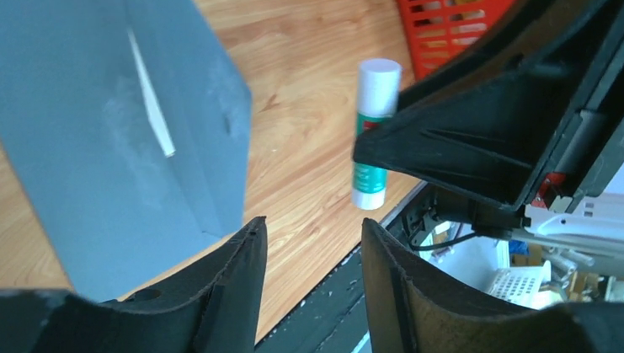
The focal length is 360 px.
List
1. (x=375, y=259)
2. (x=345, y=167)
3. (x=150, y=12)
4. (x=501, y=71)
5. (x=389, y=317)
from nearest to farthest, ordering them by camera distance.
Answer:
(x=389, y=317), (x=375, y=259), (x=501, y=71), (x=150, y=12), (x=345, y=167)

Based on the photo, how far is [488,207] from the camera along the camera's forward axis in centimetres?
48.3

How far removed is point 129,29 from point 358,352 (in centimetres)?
43.2

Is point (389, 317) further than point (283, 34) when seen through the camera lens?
No

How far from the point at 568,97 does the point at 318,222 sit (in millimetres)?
294

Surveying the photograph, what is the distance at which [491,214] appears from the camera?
48.1cm

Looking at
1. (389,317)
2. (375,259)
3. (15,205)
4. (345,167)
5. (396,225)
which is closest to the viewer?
(389,317)

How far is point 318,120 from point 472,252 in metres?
0.517

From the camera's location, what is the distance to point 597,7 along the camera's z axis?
0.368ft

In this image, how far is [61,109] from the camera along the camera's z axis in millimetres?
221

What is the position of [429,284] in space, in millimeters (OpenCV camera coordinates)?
(27, 25, 83)

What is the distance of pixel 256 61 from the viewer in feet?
1.064

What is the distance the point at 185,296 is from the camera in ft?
0.236

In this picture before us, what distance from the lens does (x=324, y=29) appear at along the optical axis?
1.258ft

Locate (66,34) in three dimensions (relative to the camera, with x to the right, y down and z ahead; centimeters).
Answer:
(-14.9, -8.6, 22.1)

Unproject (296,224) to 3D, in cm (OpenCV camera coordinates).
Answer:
(-1.5, 5.0, 37.6)

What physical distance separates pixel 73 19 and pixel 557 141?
10.55 inches

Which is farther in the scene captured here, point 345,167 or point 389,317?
point 345,167

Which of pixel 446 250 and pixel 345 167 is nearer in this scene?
pixel 345 167

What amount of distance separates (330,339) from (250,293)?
1.150ft

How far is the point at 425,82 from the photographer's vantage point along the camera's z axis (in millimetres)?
180

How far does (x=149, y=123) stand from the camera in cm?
25.9

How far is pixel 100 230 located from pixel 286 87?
201 millimetres
